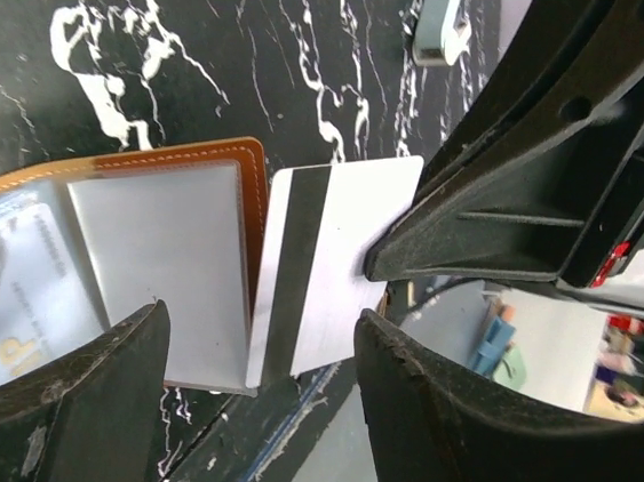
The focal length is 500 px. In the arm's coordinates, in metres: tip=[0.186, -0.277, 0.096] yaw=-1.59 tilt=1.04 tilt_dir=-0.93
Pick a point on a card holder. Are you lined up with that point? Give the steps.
Card holder: pixel (46, 244)
Spot straight below the gripper: (136, 272)
Error right in the image ≈ -0.024 m
Error up in the image ≈ 0.014 m
Image right, in the arm's axes = (cos(yaw), sin(yaw)) = (cos(-1.59), sin(-1.59)) = (-0.019, -1.000)
Image up, in the arm's axes = (-sin(yaw), cos(yaw)) = (1.000, -0.019)
Move = error right × image right + error up × image up = -0.024 × (-0.019, -1.000) + 0.014 × (1.000, -0.019) = (0.014, 0.024) m
Target = tip + move = (0.186, -0.277) + (0.014, 0.024) = (0.200, -0.253) m
Length of the move = √(0.014² + 0.024²) = 0.028 m
Lined up (within 0.02 m)? 0.028 ≥ 0.02, so no
